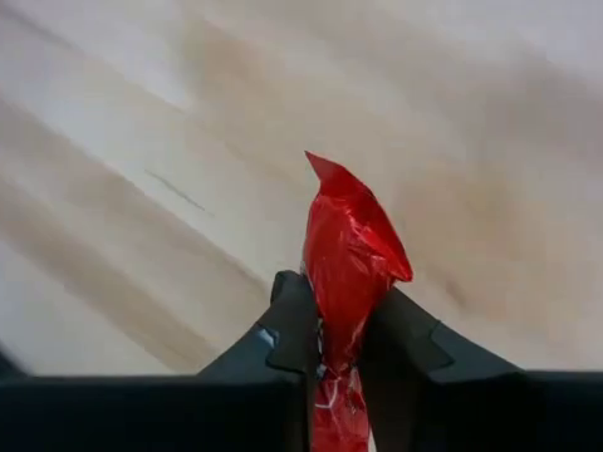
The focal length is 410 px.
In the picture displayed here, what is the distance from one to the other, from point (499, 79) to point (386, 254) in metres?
0.102

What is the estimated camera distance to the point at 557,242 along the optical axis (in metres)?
0.148

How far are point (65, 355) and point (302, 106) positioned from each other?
0.195m

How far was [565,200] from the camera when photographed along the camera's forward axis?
146 millimetres

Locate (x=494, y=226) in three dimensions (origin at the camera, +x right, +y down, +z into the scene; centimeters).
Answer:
(7.3, 0.0, 15.5)

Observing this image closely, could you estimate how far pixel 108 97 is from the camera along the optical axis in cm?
20.9

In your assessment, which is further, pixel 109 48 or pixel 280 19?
pixel 109 48

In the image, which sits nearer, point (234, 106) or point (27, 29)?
point (234, 106)

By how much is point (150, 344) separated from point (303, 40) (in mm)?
167

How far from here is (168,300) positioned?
208 millimetres

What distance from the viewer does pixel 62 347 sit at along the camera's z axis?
23.6cm

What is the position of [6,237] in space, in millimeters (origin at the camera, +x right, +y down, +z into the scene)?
(-175, 7, 243)

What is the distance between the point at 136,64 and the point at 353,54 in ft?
0.358

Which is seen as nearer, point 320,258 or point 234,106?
point 320,258

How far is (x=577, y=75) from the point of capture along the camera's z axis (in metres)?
0.141

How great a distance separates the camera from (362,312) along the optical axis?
8.7 centimetres

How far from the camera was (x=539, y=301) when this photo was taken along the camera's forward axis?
0.499ft
